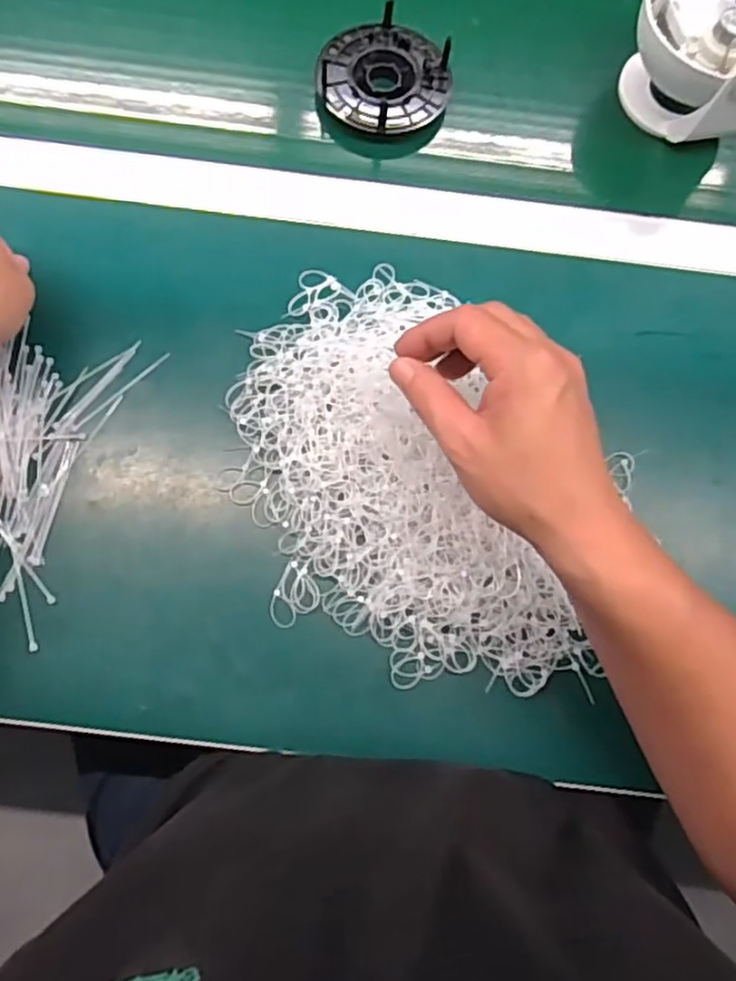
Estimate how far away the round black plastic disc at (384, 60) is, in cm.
52.0
